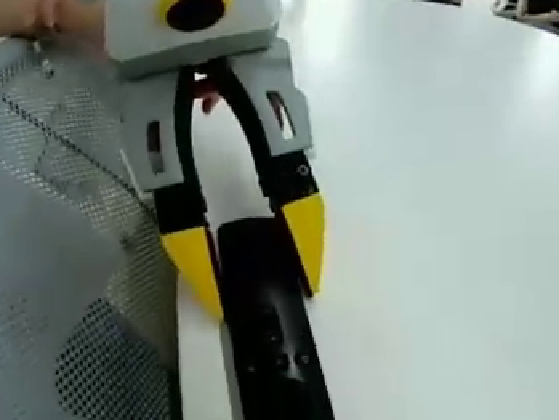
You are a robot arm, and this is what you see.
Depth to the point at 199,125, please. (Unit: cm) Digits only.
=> 28.9
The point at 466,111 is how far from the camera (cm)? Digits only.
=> 29.3
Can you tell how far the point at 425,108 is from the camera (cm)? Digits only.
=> 29.4
